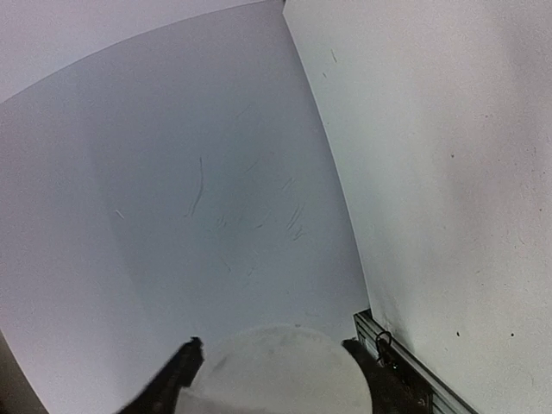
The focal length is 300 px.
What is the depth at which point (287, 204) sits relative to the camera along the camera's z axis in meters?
0.602

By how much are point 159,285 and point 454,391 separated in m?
0.577

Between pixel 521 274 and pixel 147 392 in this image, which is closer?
pixel 147 392

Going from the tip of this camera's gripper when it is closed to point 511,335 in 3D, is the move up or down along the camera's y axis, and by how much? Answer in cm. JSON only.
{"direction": "down", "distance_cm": 7.1}

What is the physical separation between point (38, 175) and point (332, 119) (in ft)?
2.153

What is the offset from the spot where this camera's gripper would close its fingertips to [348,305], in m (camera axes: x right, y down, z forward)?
(0.174, 0.170, 0.538)

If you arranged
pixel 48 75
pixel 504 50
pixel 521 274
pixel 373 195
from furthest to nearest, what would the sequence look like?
pixel 48 75
pixel 373 195
pixel 521 274
pixel 504 50

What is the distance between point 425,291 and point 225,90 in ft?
1.696

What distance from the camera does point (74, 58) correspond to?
1.726 feet

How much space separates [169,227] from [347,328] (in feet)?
1.496

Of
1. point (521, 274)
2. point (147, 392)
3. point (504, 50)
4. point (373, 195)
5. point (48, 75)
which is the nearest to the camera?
point (147, 392)

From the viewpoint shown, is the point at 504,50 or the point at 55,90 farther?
the point at 55,90

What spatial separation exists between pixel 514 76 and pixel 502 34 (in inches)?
1.22

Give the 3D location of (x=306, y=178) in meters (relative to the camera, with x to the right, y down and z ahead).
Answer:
(0.075, -0.060, 0.602)

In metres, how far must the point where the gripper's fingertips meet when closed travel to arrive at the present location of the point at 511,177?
0.217

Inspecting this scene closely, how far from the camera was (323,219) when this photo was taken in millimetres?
611

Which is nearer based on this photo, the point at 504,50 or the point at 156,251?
the point at 504,50

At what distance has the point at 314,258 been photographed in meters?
0.615

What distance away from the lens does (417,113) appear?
27.7cm

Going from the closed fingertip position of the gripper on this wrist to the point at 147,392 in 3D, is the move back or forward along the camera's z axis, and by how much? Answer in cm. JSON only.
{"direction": "back", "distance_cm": 3.4}

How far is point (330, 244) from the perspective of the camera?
61.6 centimetres

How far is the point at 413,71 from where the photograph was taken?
25.6 centimetres

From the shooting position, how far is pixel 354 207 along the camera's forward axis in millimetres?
554

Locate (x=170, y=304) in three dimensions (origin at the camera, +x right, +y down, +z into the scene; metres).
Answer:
(-0.213, 0.207, 0.592)

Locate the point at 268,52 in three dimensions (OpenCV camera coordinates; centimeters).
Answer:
(-0.2, -33.2, 57.7)

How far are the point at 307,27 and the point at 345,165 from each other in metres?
0.265

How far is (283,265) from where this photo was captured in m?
0.610
